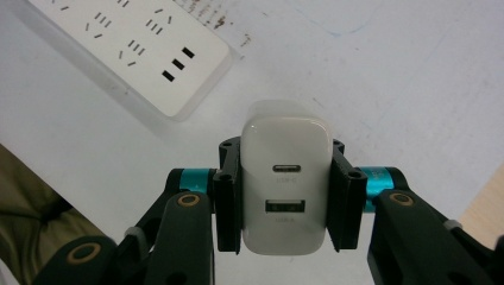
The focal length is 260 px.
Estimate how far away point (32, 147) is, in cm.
25.9
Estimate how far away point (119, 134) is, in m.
0.259
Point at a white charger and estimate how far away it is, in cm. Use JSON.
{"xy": [285, 192], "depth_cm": 9.0}
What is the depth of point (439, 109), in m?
0.258
